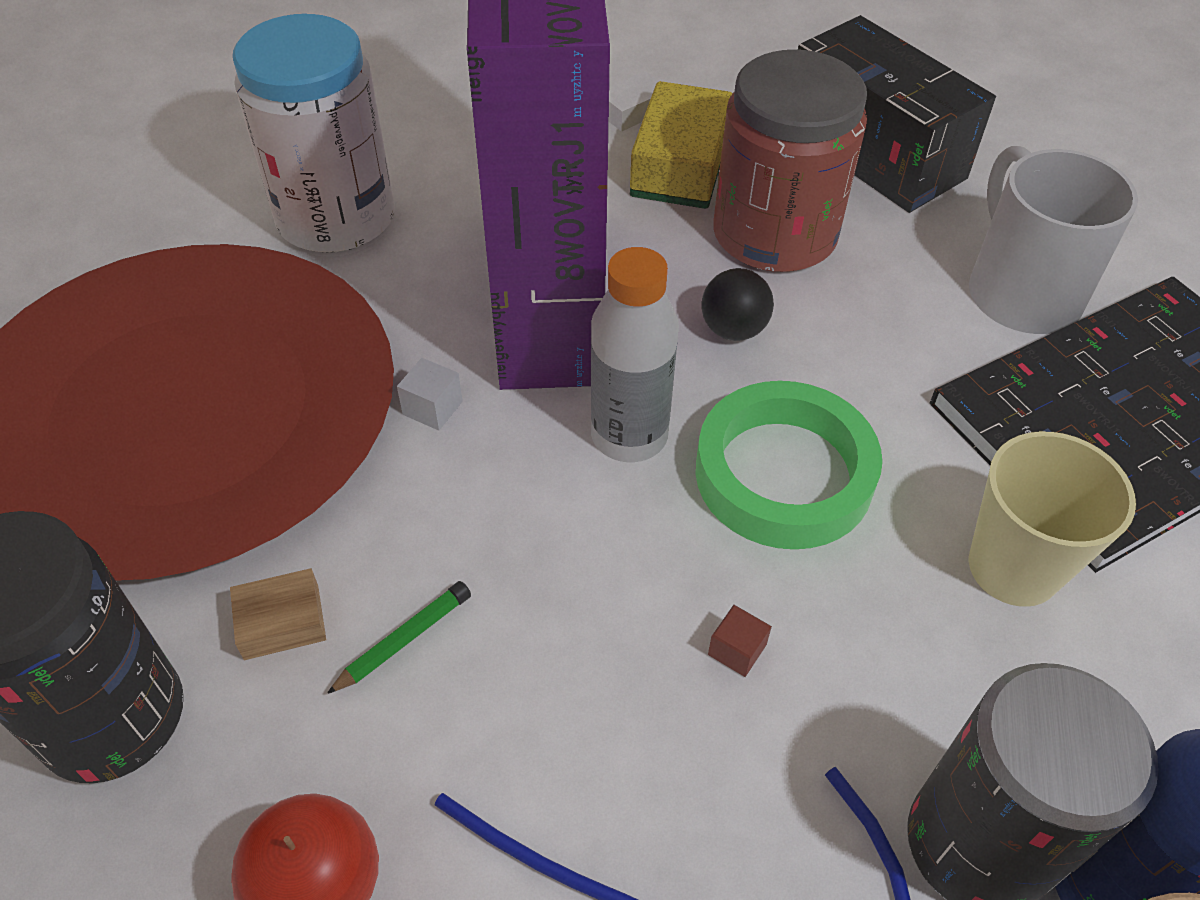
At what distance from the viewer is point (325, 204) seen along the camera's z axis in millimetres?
702

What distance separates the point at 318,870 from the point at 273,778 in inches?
3.52

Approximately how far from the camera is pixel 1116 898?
1.463ft

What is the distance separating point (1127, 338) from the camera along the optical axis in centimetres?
67.9

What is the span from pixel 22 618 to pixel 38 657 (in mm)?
19

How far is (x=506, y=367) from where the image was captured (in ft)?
2.13

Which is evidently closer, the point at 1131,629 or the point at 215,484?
the point at 1131,629

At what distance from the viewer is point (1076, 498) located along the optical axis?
56.7 centimetres

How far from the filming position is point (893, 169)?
763mm

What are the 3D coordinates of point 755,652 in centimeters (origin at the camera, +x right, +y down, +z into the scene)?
(7.7, 10.1, 53.8)

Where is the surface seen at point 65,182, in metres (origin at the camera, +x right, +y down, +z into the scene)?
(-0.388, -0.194, 0.785)

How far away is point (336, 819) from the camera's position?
45.4 cm

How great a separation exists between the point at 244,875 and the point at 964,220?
24.41 inches

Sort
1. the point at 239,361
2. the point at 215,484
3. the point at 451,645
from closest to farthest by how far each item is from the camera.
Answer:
the point at 451,645
the point at 215,484
the point at 239,361

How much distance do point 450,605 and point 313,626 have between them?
70 millimetres

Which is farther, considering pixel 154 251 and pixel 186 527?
pixel 154 251

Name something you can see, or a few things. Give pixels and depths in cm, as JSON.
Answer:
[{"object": "mug", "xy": [1040, 251], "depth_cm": 65.3}, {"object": "box", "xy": [542, 179], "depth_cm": 54.2}]

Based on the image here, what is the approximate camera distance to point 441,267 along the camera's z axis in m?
0.73
